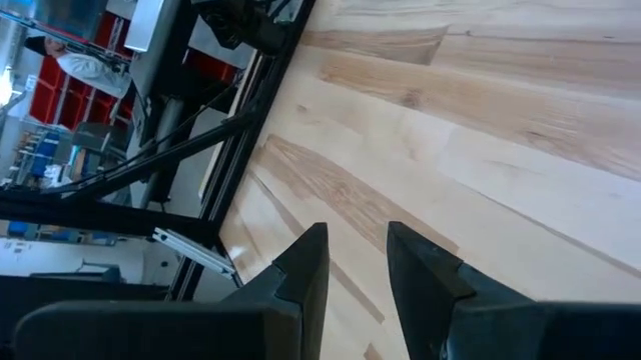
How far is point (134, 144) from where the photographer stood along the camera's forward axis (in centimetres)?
102.7

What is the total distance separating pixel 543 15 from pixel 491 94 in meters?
0.07

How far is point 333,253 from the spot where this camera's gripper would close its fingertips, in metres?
0.26

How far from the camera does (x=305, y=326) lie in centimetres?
6.4

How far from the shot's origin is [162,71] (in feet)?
2.70

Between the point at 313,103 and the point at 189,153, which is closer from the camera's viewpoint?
the point at 313,103

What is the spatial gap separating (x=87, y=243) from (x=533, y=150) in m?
4.51

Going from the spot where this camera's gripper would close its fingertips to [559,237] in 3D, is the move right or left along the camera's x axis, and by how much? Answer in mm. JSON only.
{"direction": "right", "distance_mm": 137}

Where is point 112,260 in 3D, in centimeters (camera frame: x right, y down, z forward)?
(-236.5, 87.4, 358.1)

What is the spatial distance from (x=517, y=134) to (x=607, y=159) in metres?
0.06

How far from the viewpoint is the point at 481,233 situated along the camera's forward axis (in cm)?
24.0

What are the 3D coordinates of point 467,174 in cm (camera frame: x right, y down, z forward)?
(11.4, -0.6, 25.9)

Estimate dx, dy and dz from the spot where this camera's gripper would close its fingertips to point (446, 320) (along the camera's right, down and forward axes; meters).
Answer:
(0.013, 0.008, -0.047)

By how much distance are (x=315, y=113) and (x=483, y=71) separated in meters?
0.23

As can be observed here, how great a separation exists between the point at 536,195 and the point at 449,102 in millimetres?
111

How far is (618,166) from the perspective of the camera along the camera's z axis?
18.8 cm

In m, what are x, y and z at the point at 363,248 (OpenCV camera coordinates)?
(0.038, 0.066, 0.325)

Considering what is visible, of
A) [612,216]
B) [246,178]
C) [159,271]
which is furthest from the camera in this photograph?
[159,271]

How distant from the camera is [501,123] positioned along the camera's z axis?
247 mm

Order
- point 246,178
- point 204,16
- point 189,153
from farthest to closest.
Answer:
point 246,178, point 189,153, point 204,16

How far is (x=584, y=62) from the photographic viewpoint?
0.701 feet

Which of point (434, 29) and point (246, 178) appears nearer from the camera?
point (434, 29)

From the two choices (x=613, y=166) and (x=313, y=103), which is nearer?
(x=613, y=166)

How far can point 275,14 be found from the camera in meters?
0.55

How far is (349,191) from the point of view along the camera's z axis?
36.1cm

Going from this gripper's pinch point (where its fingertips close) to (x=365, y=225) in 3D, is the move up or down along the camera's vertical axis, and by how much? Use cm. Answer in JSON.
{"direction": "down", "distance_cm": 2.6}

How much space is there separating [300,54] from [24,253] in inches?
158.85
